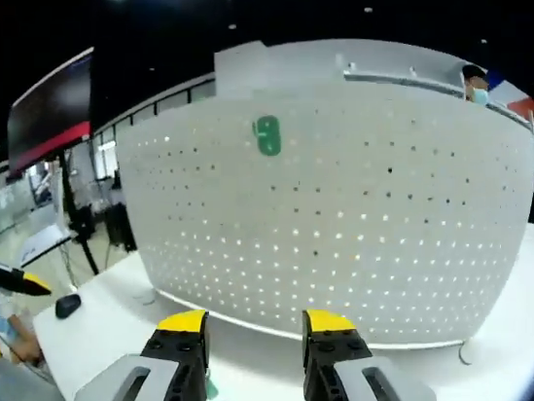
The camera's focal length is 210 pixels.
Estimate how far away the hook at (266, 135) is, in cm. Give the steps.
Real size ~ 2.7 cm
Opposite edges: (255, 137), (280, 134)
Size in pixels = sqrt((280 - 255)**2 + (137 - 134)**2) = 25 px
Distance from the camera = focal length * real size / size in pixels = 210 * 2.7 / 25 = 22.7 cm
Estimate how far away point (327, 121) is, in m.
0.182
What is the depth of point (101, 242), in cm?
255.4
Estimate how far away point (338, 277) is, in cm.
23.7
